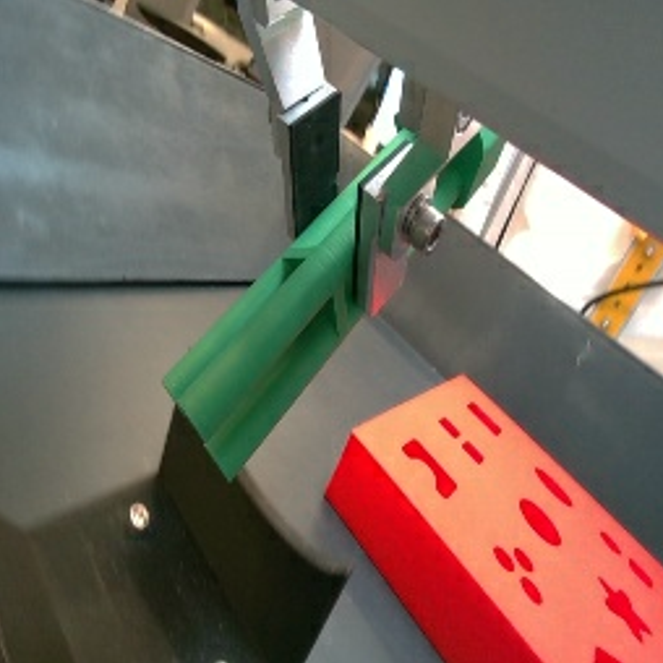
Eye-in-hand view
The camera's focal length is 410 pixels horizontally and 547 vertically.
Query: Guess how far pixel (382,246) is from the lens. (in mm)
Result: The depth is 120 millimetres.
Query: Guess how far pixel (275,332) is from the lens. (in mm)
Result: The depth is 115 millimetres.
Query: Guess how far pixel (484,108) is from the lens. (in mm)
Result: The depth is 69 millimetres.
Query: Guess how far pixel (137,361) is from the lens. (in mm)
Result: The depth is 311 millimetres.
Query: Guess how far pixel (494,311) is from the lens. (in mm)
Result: The depth is 549 millimetres.
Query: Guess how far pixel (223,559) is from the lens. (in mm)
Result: The depth is 212 millimetres.
